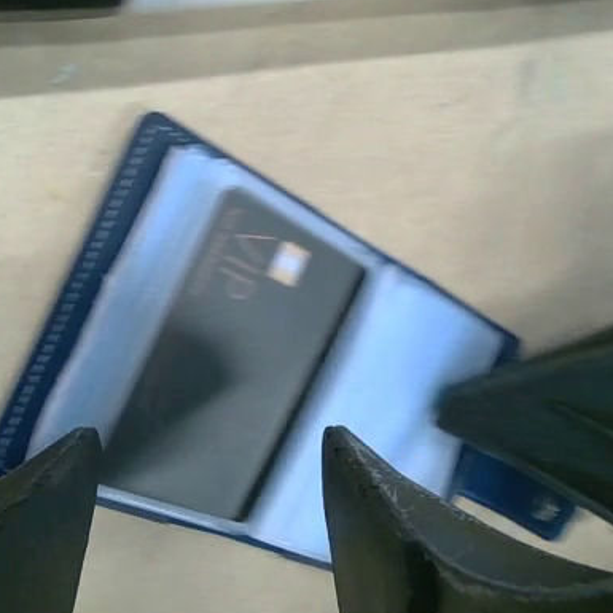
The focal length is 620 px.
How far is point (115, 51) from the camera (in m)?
0.158
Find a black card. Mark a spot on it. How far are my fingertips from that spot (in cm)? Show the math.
Where the fingertips would meet: at (209, 441), depth ≈ 14.8 cm
Black card: at (265, 295), depth ≈ 17.3 cm
Ahead = object depth − fingertip depth = 17.3 − 14.8 = 2.5 cm
Right of the fingertips ≈ 1.4 cm
Down from the fingertips ≈ -3.6 cm
Total distance = √(ahead² + right² + down²) = √(2.5² + 1.4² + (-3.6)²) = 4.6 cm
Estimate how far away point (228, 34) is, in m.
0.167
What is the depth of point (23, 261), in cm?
16.1
